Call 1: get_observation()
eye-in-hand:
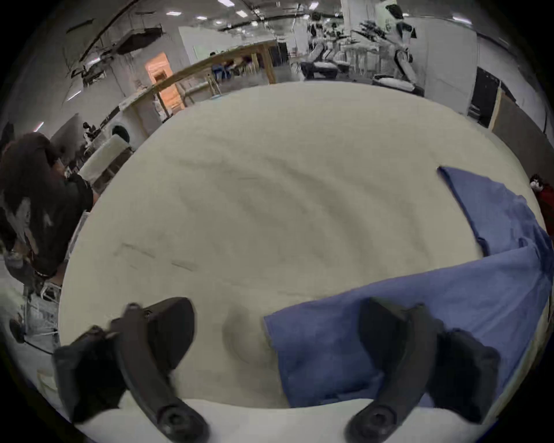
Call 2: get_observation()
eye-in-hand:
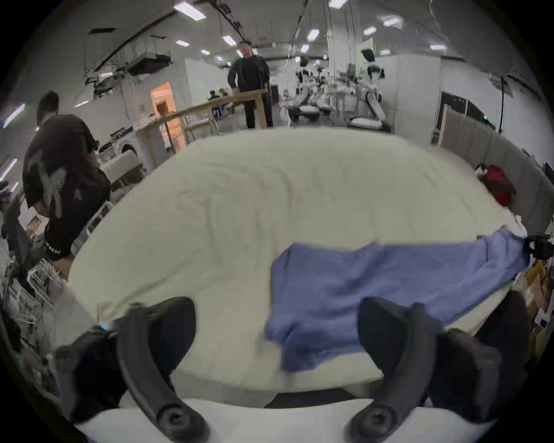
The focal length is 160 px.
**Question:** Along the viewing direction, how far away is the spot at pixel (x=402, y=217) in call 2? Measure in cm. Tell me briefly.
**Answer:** About 28.4 centimetres.

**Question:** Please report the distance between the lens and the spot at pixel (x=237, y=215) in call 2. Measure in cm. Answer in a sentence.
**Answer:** Its depth is about 33.2 centimetres.

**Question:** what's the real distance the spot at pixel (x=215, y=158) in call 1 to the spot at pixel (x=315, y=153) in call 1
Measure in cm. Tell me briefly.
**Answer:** Straight line: 15.8 centimetres.

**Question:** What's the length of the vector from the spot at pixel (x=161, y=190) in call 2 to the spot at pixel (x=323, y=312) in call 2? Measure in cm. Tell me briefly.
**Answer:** Best guess: 59.6 centimetres.

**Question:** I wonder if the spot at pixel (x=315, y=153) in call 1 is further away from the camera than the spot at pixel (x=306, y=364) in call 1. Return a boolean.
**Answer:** true

